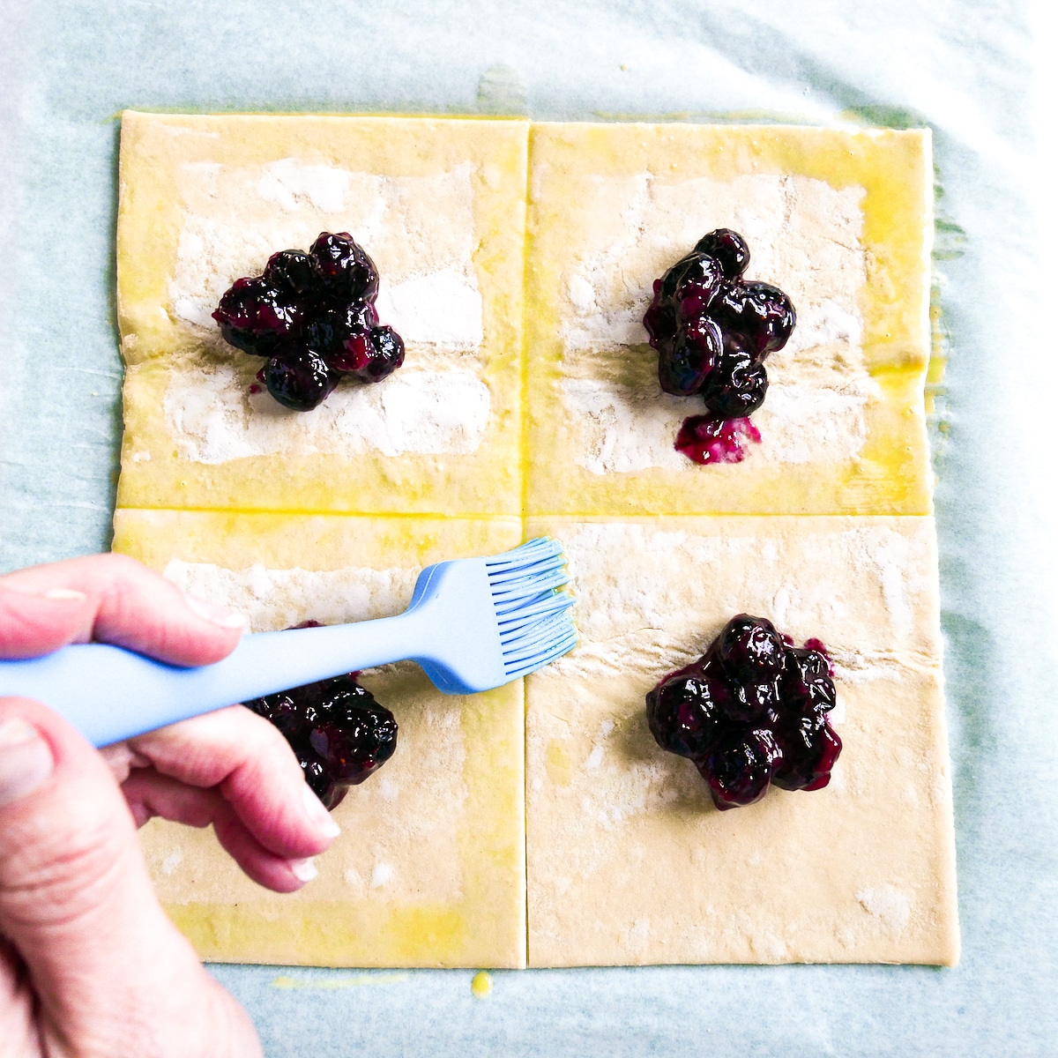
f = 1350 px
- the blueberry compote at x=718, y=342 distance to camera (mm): 382
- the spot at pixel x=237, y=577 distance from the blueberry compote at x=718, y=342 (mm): 155
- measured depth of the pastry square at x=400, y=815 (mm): 391
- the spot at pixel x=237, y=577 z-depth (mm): 396
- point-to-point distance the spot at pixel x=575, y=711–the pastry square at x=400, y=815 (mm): 59
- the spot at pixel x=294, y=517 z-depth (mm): 398
